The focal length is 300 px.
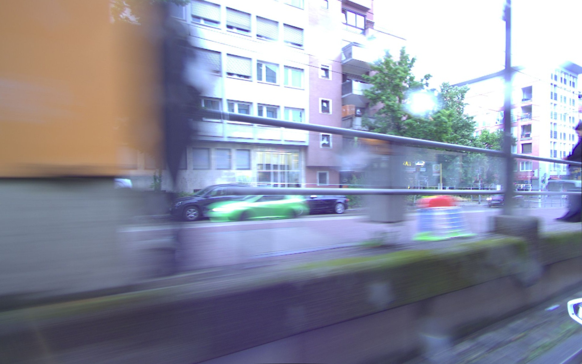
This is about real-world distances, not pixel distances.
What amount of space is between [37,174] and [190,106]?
845mm

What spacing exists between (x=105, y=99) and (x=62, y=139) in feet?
0.76

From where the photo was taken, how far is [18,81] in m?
1.09

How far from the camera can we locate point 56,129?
121 cm

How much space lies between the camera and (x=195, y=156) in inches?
69.5

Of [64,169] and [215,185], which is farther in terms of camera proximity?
[215,185]

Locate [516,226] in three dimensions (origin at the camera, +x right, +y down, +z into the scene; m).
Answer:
(2.40, 0.43, 3.20)

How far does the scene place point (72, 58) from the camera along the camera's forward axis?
1.22 metres

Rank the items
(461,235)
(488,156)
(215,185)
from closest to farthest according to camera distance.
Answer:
(215,185) < (461,235) < (488,156)

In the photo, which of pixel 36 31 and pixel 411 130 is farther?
pixel 411 130

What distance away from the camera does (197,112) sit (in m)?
1.90

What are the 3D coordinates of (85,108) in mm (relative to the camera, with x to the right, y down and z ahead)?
(-943, -329, 1354)

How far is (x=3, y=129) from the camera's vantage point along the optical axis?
3.62ft

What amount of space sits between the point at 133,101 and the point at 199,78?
1.28ft

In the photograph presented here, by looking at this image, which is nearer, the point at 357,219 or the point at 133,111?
the point at 133,111

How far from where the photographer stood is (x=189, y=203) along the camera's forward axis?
1.68m

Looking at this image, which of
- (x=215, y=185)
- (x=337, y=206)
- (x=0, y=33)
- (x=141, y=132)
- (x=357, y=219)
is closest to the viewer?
(x=0, y=33)

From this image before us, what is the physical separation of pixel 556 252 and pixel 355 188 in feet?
10.2

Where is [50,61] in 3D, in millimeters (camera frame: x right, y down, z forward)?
(-1046, -508, 1284)

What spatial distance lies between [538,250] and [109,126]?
431cm

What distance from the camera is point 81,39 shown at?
1204mm

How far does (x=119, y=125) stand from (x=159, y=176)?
0.90ft

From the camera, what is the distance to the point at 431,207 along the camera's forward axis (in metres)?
3.10
